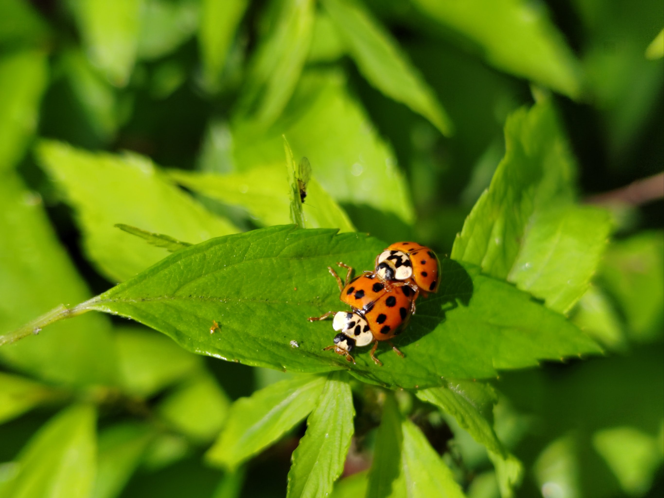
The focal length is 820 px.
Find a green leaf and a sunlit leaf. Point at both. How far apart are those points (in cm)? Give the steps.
Green leaf: pixel (309, 289), depth ≈ 5.4 cm
Sunlit leaf: pixel (134, 209), depth ≈ 7.0 cm
Difference across the image ≈ 1.7 cm
Depth difference = 7.0 - 5.4 = 1.6 cm
Total distance = sqrt(difference across the image^2 + depth difference^2) = sqrt(1.7^2 + 1.6^2) = 2.3 cm
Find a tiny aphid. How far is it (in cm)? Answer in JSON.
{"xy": [303, 177], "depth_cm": 5.9}
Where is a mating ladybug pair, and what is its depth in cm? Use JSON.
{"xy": [382, 298], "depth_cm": 5.8}
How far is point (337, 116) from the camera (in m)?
0.079
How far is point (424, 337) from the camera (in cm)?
5.6
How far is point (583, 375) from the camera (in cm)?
9.4
